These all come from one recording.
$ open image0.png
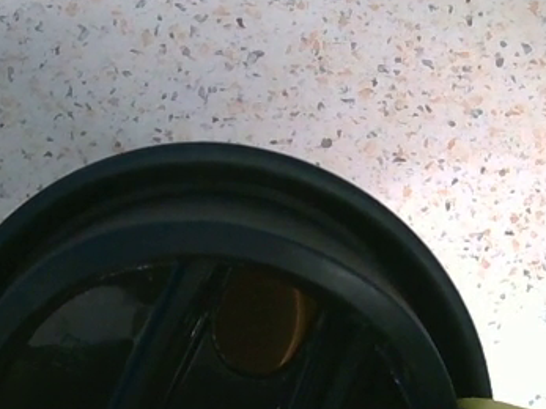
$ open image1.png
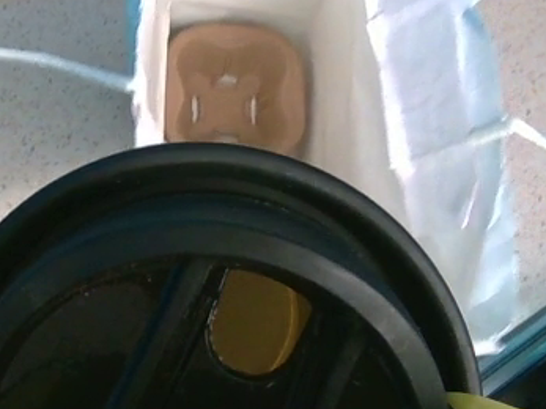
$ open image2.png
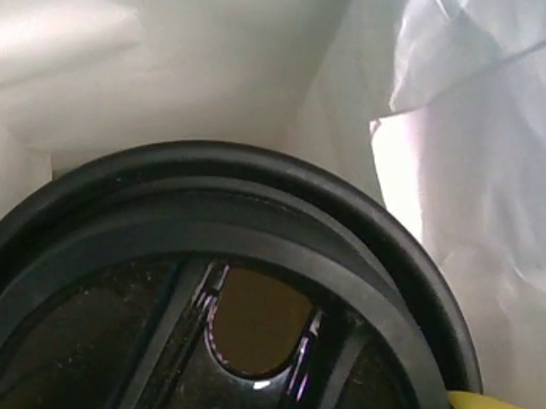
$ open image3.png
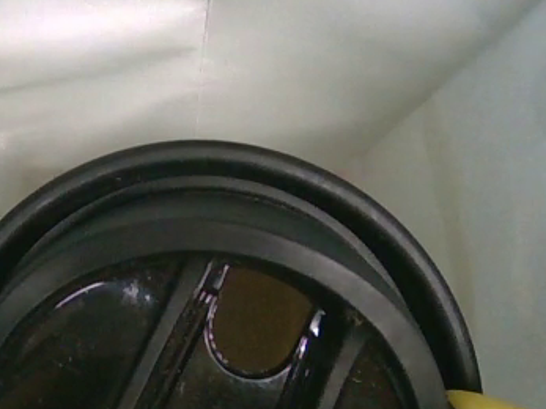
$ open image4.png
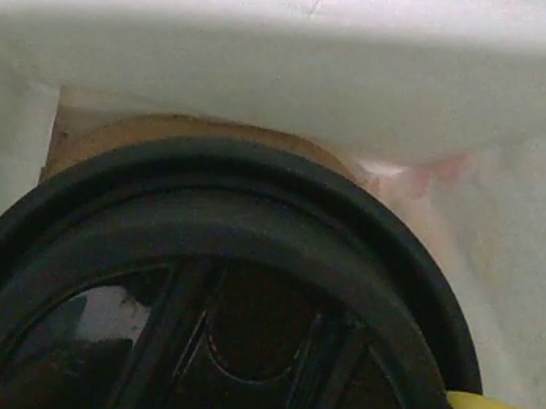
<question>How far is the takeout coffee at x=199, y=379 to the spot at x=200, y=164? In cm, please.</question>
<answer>Estimated: 3.0 cm.</answer>
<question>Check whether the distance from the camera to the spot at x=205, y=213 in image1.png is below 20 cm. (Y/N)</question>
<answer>Y</answer>
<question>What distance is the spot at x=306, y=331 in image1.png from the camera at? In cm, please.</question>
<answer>Looks like 8.6 cm.</answer>
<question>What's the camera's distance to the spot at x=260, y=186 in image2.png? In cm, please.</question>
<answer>Roughly 9.2 cm from the viewpoint.</answer>
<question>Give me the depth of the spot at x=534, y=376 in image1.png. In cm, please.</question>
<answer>Roughly 53.8 cm from the viewpoint.</answer>
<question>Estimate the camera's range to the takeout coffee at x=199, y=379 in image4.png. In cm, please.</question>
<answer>It's roughly 8.2 cm from the lens.</answer>
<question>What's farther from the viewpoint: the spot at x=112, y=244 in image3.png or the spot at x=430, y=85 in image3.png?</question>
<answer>I think the spot at x=430, y=85 in image3.png.</answer>
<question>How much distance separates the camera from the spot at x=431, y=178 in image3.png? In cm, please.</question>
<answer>Somewhere near 21.9 cm.</answer>
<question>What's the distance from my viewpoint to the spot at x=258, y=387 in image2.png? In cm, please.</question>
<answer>It's 8.5 cm away.</answer>
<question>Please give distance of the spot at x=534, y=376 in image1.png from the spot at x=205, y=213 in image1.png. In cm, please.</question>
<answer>Straight line: 53.0 cm.</answer>
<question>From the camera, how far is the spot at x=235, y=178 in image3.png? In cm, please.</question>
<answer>Roughly 9.0 cm from the viewpoint.</answer>
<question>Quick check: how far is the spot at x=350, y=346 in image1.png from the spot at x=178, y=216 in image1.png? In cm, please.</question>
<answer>2.9 cm or so.</answer>
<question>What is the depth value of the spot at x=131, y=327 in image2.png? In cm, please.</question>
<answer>Maybe 8.1 cm.</answer>
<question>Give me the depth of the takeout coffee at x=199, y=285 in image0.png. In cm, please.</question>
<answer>Depth: 8.0 cm.</answer>
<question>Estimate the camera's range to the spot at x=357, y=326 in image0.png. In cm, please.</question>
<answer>Its depth is about 8.4 cm.</answer>
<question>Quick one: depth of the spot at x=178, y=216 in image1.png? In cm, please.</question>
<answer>Roughly 7.8 cm from the viewpoint.</answer>
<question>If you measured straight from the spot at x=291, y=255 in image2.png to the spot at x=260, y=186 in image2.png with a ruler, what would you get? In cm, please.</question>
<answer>Estimated: 1.6 cm.</answer>
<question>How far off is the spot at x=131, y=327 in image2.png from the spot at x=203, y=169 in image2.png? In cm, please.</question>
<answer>Around 2.5 cm.</answer>
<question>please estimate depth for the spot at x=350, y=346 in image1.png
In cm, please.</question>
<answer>8.3 cm, roughly.</answer>
